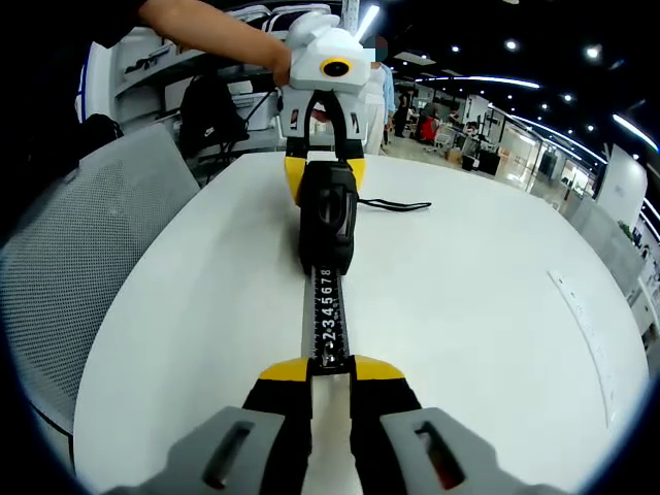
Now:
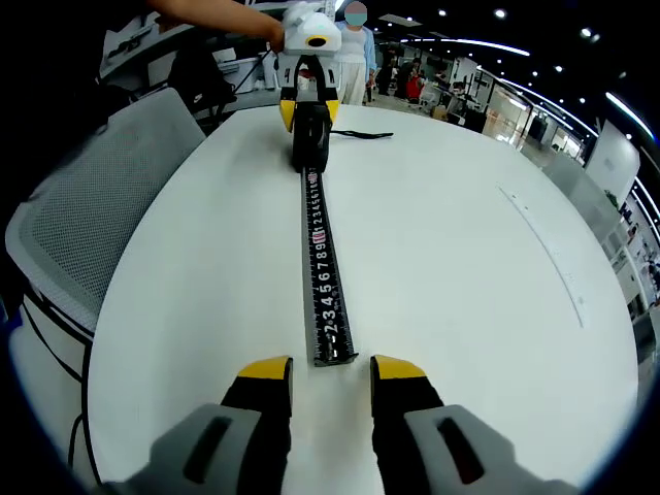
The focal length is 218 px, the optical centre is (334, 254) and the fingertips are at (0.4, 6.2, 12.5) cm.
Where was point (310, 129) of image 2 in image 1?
[328, 209]
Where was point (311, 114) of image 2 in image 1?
[328, 184]
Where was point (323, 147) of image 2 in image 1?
[346, 239]
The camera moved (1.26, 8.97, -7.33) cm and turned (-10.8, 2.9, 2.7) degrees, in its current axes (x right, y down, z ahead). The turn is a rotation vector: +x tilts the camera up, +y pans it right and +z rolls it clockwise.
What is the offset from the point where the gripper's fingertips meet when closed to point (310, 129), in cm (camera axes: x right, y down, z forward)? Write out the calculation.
Match in image 1: (328, 209)
Lens distortion: too large to triangulate
Depth by eye ≈ 23.2 cm
Right of the camera ≈ -2.9 cm
Down from the camera ≈ -15.2 cm
From the fingertips = (right, down, depth) - fingertips = (-2.9, -15.2, 23.2) - (0.4, 6.2, 12.5) = (-3.3, -21.4, 10.7) cm
Would closing now pinch that exact spot? no
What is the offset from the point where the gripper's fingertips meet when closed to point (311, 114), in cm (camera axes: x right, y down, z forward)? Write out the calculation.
Match in image 1: (328, 184)
Lens distortion: too large to triangulate
Depth by eye ≈ 22.6 cm
Right of the camera ≈ -2.8 cm
Down from the camera ≈ -17.0 cm
From the fingertips = (right, down, depth) - fingertips = (-2.8, -17.0, 22.6) - (0.4, 6.2, 12.5) = (-3.2, -23.2, 10.1) cm
Would closing now pinch that exact spot? no
